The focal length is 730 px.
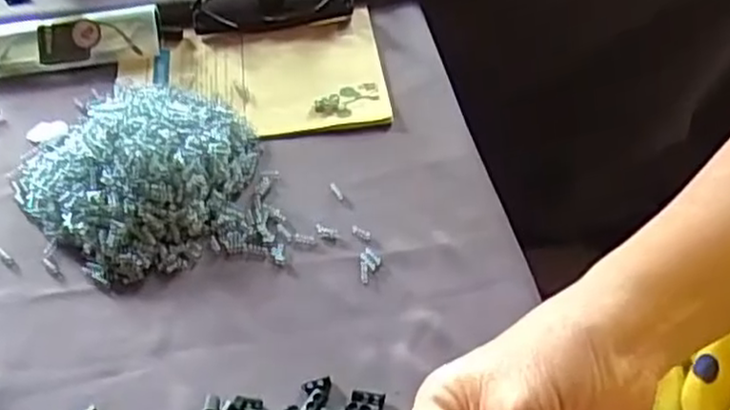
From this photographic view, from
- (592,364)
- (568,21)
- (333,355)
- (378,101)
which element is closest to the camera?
(592,364)

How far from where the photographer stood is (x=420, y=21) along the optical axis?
64.0 cm

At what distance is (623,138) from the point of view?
0.866 meters

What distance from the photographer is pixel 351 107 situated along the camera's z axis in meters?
0.556

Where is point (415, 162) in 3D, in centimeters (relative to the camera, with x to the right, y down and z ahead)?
(3.4, -2.9, 51.8)

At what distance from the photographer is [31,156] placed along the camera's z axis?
1.727 ft

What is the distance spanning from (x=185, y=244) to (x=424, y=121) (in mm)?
195

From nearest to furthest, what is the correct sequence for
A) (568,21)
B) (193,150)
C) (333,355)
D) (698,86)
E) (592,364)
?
(592,364), (333,355), (193,150), (568,21), (698,86)

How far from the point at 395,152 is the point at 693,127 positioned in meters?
0.484

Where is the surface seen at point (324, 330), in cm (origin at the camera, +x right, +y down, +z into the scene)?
(-2.5, 7.5, 43.1)

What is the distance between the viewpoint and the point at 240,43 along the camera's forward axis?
0.610m

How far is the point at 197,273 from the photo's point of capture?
45.9cm

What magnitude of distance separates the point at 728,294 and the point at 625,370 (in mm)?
76

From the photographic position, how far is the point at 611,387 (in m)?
0.298

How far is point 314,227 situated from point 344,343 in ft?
0.294

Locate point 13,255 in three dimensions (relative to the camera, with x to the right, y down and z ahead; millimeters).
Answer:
(-236, 33, 472)

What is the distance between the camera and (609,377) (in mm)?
298

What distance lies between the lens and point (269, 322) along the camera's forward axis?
43.8cm

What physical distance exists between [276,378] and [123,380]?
0.297 feet

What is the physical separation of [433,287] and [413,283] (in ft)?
0.040

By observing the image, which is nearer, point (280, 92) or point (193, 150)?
point (193, 150)

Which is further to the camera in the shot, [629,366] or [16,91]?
[16,91]
